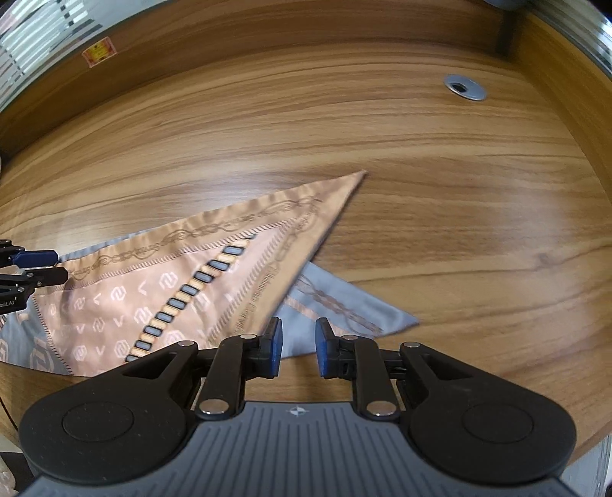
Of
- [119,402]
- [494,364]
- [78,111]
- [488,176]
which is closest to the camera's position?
[119,402]

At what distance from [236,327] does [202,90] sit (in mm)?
320

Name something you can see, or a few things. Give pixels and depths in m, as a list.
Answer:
- scarf (184,283): 0.220 m
- round metal grommet (465,88): 0.272 m
- wooden desk (421,161): 0.236 m

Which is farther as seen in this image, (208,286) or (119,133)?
(119,133)

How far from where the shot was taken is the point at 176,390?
64 mm

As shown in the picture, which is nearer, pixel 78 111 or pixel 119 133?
pixel 119 133

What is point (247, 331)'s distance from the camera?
197mm

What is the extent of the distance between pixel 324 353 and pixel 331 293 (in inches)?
4.22

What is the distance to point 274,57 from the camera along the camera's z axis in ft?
1.111

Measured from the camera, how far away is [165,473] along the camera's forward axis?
1.40 inches

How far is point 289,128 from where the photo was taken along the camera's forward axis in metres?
0.271

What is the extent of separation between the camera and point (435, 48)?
318 mm

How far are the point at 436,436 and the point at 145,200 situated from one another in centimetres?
30.1

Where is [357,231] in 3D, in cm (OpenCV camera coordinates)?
(4.9, -2.3, 21.8)

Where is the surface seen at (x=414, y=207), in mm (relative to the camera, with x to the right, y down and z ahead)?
(98, -43, 219)

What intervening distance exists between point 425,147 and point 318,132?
4.17 inches

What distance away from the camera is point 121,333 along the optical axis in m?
0.211

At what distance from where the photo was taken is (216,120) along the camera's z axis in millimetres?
295
